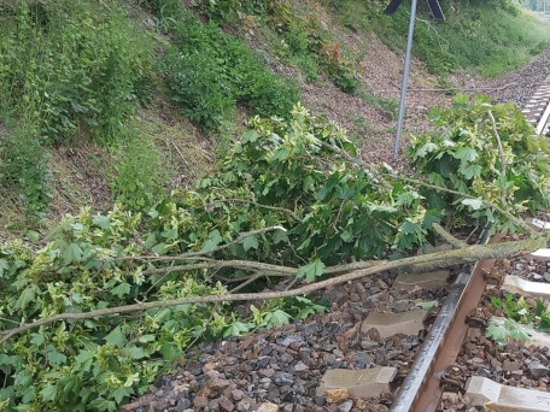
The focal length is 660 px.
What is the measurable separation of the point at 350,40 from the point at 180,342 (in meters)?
11.1

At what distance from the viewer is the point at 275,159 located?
3883 millimetres

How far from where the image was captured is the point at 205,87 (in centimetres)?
707

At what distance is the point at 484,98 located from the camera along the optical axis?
473 cm

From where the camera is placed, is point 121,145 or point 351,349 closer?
point 351,349

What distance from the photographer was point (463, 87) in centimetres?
1342

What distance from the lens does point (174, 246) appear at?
157 inches

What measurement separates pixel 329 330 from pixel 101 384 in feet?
3.48

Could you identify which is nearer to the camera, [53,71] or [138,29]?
[53,71]

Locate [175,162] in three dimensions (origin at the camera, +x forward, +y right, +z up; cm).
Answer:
(627, -92, 41)

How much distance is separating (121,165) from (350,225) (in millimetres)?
2840

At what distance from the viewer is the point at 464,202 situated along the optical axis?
10.8ft

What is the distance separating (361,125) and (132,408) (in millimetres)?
6484

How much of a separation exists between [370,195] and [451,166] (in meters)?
0.65

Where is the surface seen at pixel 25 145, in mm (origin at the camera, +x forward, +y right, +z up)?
(5038, -1810, 445)

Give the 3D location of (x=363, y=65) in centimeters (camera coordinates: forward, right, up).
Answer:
(1226, 167, 264)

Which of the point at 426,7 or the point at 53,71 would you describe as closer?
the point at 53,71

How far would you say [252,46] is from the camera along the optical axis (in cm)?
931

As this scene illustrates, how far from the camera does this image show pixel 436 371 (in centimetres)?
248

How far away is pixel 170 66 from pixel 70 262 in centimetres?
401

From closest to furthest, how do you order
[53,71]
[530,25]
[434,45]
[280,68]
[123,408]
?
[123,408] → [53,71] → [280,68] → [434,45] → [530,25]

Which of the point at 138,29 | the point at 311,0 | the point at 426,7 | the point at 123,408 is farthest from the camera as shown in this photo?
the point at 426,7

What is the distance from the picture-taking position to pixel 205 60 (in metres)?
7.41
